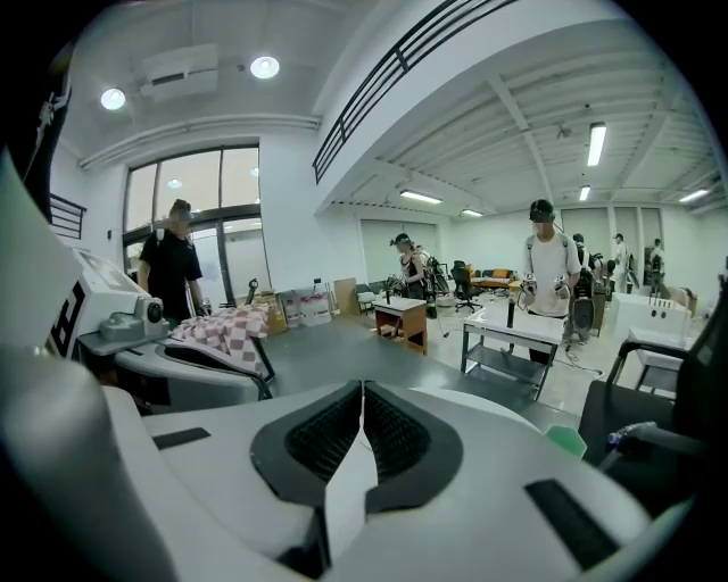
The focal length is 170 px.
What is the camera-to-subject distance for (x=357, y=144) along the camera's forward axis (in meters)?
1.795

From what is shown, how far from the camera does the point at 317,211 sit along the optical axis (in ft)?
11.579

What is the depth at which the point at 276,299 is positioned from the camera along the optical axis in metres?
3.085

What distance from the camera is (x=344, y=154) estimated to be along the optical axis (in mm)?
2120

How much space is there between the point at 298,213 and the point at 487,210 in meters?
5.542

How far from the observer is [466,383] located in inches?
48.01

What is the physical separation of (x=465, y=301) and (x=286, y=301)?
4.136 metres

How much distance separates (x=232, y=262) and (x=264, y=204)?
1420mm

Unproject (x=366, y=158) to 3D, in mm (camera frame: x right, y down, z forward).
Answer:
(33, -1754, 1829)

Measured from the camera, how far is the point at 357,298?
4.227 m

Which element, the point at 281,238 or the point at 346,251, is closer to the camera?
the point at 281,238

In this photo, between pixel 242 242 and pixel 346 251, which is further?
pixel 346 251

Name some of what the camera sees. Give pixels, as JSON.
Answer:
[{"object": "green cup", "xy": [565, 440]}]

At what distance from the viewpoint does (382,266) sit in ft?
15.658

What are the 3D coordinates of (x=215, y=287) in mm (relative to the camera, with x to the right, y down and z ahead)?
(-3190, -214, 3010)

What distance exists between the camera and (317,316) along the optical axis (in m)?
3.241

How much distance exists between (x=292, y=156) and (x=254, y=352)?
4.356m
